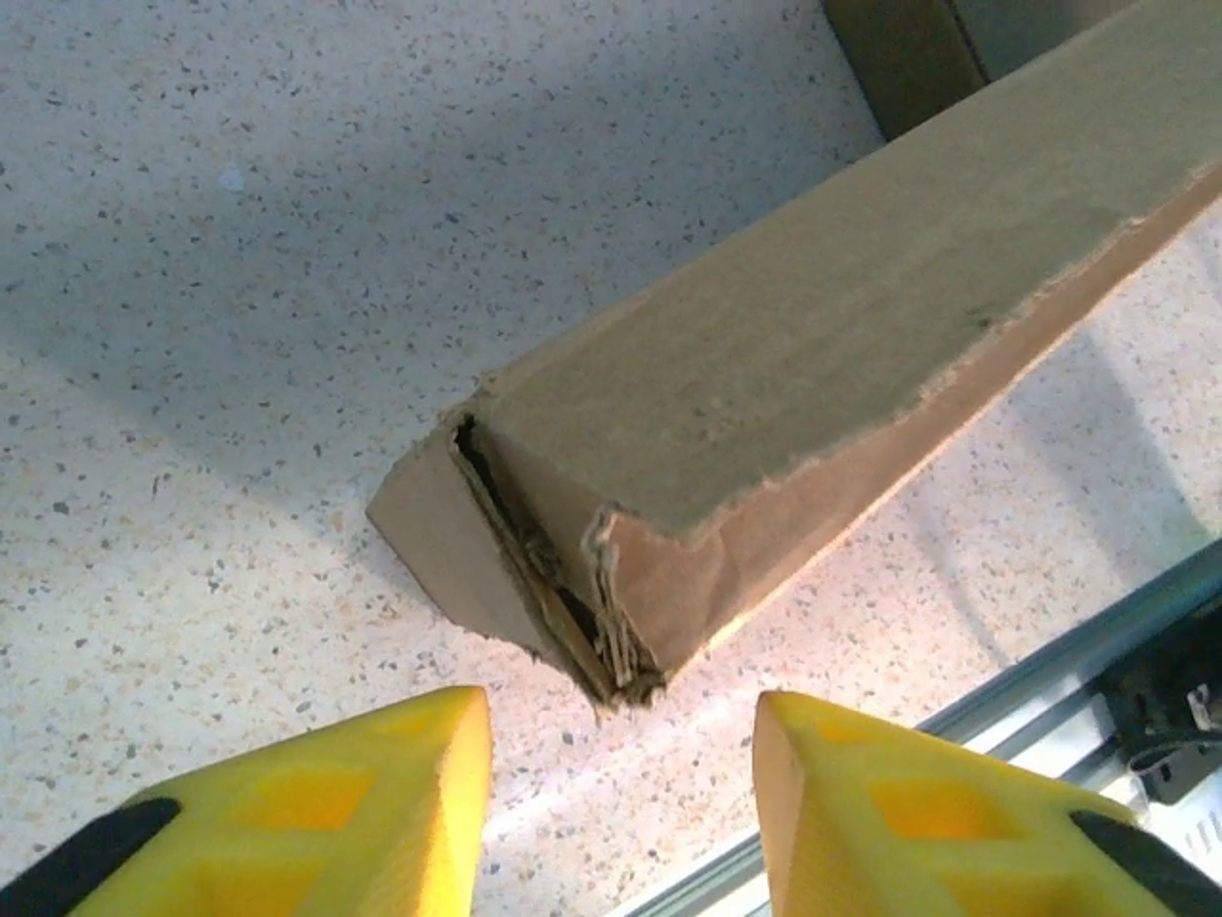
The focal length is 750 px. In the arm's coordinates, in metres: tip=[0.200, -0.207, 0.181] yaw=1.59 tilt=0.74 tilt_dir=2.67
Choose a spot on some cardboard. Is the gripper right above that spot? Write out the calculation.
Cardboard: at (634, 482)
Going straight down, the gripper lands at: (578, 710)
Offset right in the image ≈ -0.005 m (measured in the arm's xy plane; from this camera angle, the point appears right of the landing spot)
Offset up in the image ≈ 0.029 m
Image right, in the arm's axes = (cos(yaw), sin(yaw)) = (cos(1.59), sin(1.59)) = (-0.019, 1.000)
Image up, in the arm's axes = (-sin(yaw), cos(yaw)) = (-1.000, -0.019)
Move = offset right × image right + offset up × image up = -0.005 × (-0.019, 1.000) + 0.029 × (-1.000, -0.019) = (-0.029, -0.006) m
Goal = tip + move = (0.200, -0.207) + (-0.029, -0.006) = (0.171, -0.213) m
Distance to move = √((-0.029)² + (-0.006)²) = 0.030 m
Lined up (within 0.02 m)? 0.030 ≥ 0.02, so no
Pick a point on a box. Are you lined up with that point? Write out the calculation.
Box: at (919, 56)
Going straight down, the gripper lands at: (578, 710)
Offset right in the image ≈ 0.196 m
Offset up in the image ≈ 0.246 m
Image right, in the arm's axes = (cos(yaw), sin(yaw)) = (cos(1.59), sin(1.59)) = (-0.019, 1.000)
Image up, in the arm's axes = (-sin(yaw), cos(yaw)) = (-1.000, -0.019)
Move = offset right × image right + offset up × image up = 0.196 × (-0.019, 1.000) + 0.246 × (-1.000, -0.019) = (-0.250, 0.191) m
Goal = tip + move = (0.200, -0.207) + (-0.250, 0.191) = (-0.050, -0.016) m
Distance to move = √((-0.250)² + 0.191²) = 0.315 m
Lined up (within 0.02 m)? 0.315 ≥ 0.02, so no
